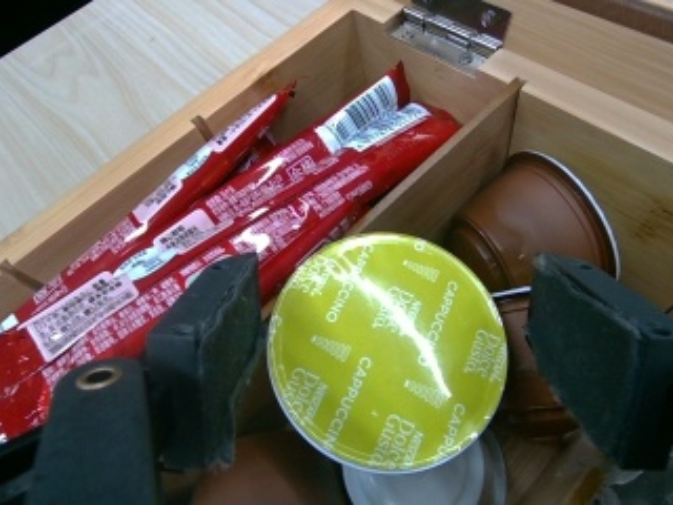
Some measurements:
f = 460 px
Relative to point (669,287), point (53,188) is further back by 0.131 m.
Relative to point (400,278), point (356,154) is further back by 0.032 m.
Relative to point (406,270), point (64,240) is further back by 0.030 m.
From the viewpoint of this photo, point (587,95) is 0.121 m away.
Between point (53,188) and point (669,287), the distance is 0.288 m.
